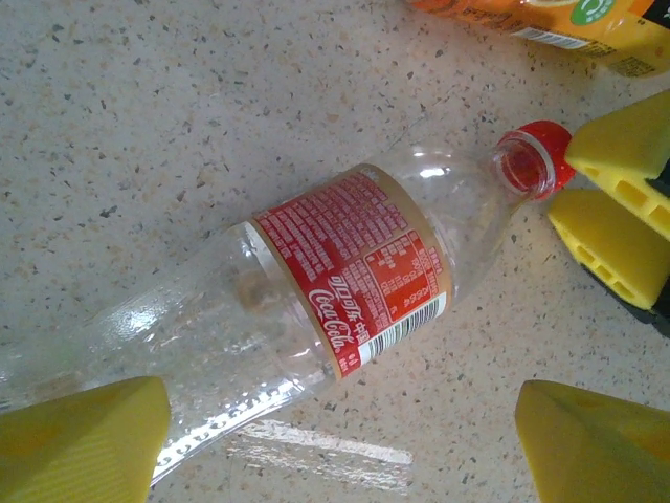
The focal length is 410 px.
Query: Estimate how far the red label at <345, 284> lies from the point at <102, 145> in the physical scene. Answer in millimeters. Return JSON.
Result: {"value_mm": 106}
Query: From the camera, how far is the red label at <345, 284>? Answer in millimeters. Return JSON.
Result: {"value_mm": 114}
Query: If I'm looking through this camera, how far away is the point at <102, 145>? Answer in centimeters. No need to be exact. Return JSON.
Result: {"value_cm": 15}
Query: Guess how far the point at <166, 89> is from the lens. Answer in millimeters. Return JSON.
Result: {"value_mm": 153}
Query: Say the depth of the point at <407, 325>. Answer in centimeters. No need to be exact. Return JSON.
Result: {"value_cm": 13}
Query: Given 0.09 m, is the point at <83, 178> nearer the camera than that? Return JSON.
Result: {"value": false}
